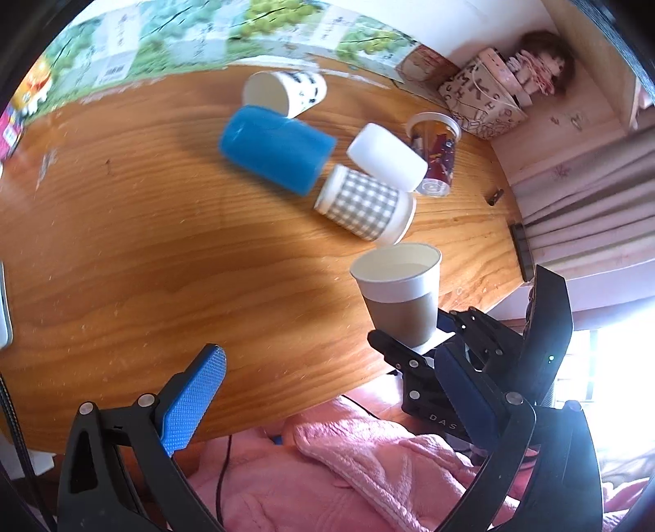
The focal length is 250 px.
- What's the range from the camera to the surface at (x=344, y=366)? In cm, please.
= 24.6
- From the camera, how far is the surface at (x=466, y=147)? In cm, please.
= 47.2
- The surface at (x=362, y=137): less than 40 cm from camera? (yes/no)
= Yes
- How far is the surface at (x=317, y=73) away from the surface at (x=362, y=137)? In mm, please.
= 190
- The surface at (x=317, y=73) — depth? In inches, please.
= 12.4
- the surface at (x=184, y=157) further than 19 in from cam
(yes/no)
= No
